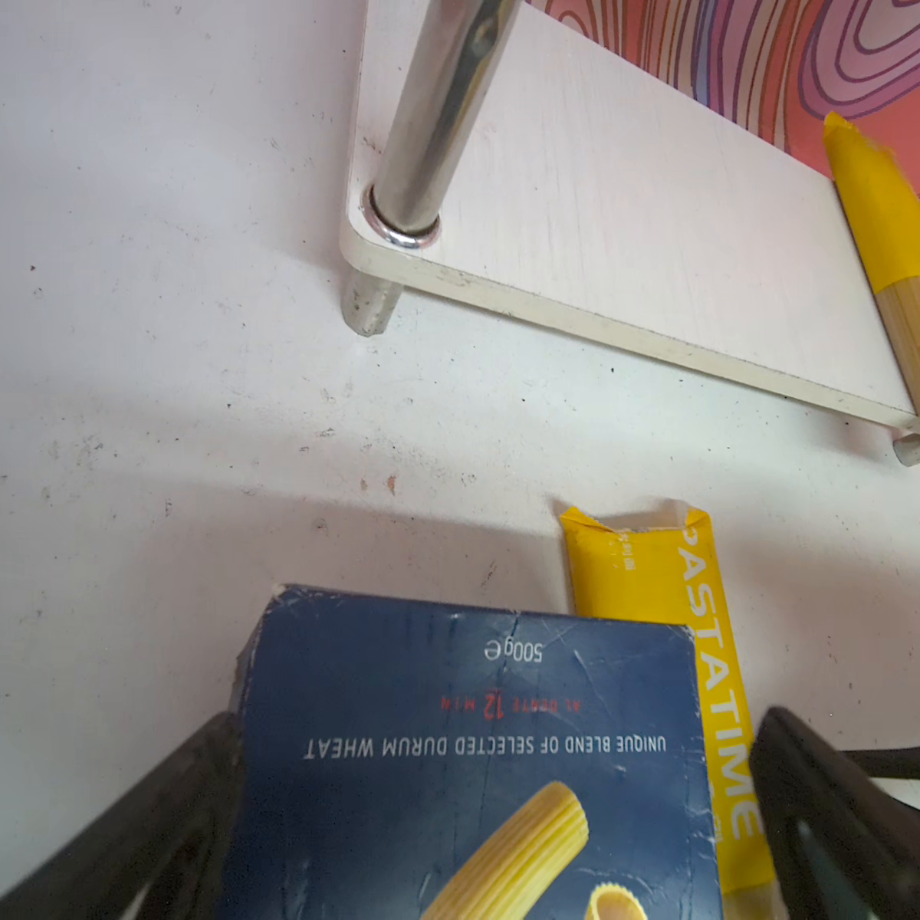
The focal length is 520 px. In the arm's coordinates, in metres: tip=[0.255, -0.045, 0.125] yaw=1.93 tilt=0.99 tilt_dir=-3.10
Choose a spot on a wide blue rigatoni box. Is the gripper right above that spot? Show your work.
Wide blue rigatoni box: pixel (478, 752)
Where the gripper would land: (412, 741)
Error right in the image ≈ 0.018 m
Error up in the image ≈ -0.004 m
Image right, in the arm's axes = (cos(yaw), sin(yaw)) = (cos(1.93), sin(1.93)) = (-0.352, 0.936)
Image up, in the arm's axes = (-sin(yaw), cos(yaw)) = (-0.936, -0.352)
Move = error right × image right + error up × image up = 0.018 × (-0.352, 0.936) + (-0.004) × (-0.936, -0.352) = (-0.003, 0.018) m
New position = tip + move = (0.255, -0.045) + (-0.003, 0.018) = (0.252, -0.027) m
Distance to move = √((-0.003)² + 0.018²) = 0.018 m
Lined up (within 0.02 m)? 0.018 < 0.02, so yes
